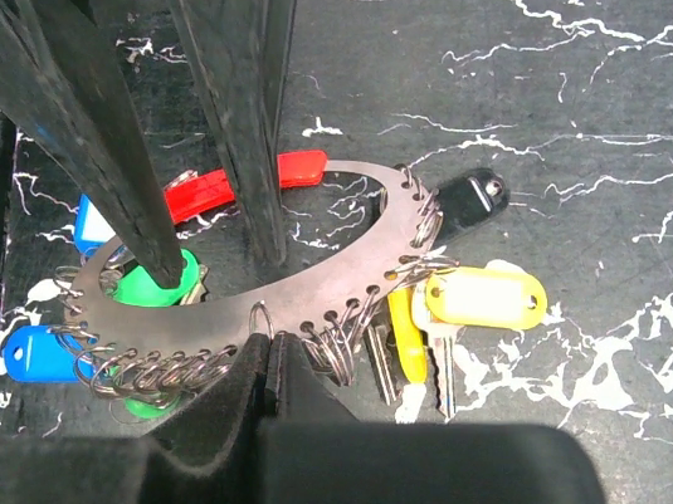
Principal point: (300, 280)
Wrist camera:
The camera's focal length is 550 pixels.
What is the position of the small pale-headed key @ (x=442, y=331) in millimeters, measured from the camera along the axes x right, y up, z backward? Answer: (55, -20, -212)
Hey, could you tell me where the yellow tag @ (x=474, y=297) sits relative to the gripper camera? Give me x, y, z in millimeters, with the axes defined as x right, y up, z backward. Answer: (68, -6, -213)
